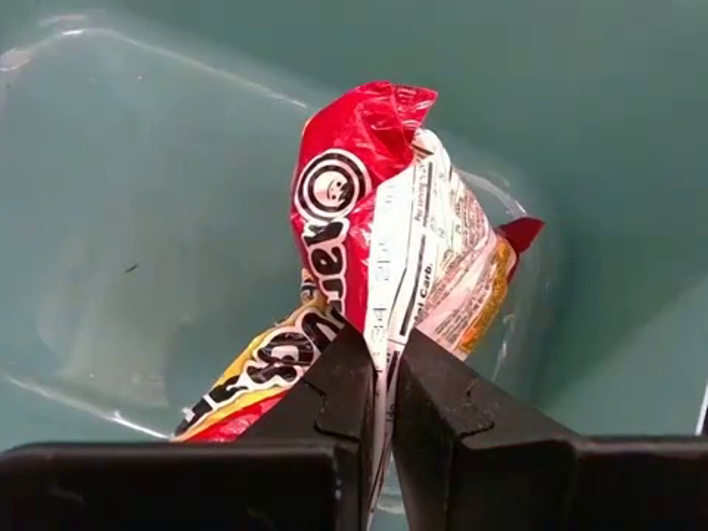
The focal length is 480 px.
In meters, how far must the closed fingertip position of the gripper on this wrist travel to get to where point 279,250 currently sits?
0.094

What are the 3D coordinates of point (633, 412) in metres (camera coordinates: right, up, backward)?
(0.084, -0.044, -0.147)

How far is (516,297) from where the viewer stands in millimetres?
202

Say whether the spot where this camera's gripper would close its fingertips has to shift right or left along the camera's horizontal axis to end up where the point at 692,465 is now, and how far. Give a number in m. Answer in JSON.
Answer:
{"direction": "right", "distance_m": 0.018}

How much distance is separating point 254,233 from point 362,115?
0.105 metres

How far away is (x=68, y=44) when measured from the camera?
0.631 feet

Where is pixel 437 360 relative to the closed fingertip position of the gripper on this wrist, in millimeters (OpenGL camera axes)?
(7, 1, 26)

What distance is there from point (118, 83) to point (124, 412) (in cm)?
13.1

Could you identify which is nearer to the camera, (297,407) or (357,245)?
(297,407)

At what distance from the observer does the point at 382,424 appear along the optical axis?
0.269 ft

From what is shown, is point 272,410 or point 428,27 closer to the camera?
point 272,410

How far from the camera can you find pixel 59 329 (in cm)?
17.9

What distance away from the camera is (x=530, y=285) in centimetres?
20.3

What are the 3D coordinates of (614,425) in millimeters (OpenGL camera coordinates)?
(81, -50, -151)

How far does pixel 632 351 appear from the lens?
15.5 cm

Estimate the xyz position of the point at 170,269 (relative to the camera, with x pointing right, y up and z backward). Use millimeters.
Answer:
(-72, -1, -186)

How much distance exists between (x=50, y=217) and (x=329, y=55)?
124mm

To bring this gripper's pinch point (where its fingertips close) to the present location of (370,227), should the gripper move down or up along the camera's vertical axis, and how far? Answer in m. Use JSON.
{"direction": "up", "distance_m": 0.024}

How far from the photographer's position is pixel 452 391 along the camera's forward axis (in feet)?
0.238

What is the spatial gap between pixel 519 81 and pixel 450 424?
120mm

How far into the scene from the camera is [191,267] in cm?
18.7

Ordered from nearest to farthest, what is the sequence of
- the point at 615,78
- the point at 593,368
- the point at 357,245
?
1. the point at 357,245
2. the point at 615,78
3. the point at 593,368

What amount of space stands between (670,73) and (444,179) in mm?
75

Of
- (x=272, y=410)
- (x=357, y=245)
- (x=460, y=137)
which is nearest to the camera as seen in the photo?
(x=272, y=410)

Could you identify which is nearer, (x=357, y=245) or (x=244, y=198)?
(x=357, y=245)

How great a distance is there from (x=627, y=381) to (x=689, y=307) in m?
0.029

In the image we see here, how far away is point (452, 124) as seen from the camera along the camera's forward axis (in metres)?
0.185
